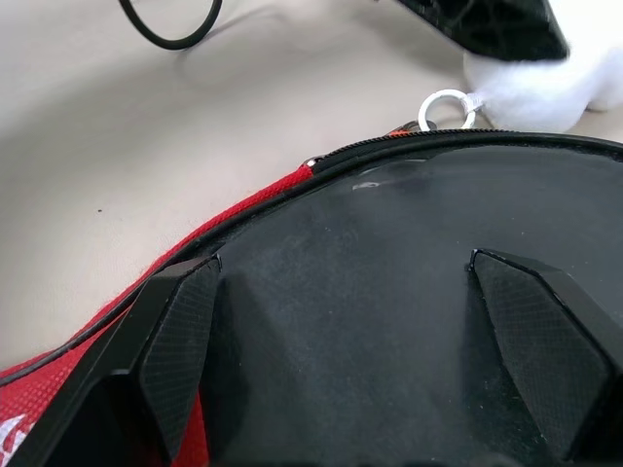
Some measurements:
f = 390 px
Need the farther of the spot at pixel (x=109, y=395) and the spot at pixel (x=393, y=224) from the camera.
the spot at pixel (x=393, y=224)
Checking: how far is the spot at pixel (x=437, y=215) from the spot at pixel (x=109, y=395), in centimetres?
Best guess: 9 centimetres.
Give me the depth of the spot at pixel (x=437, y=215). I need it in centimetres.
Roughly 11 centimetres from the viewpoint.
Checking: how far is the spot at pixel (x=233, y=276) from my camera right now, in centimetres?
Estimated at 11 centimetres.
The spot at pixel (x=461, y=146) from the spot at pixel (x=393, y=224), distance, in centimetres?
About 4 centimetres, straight-line.
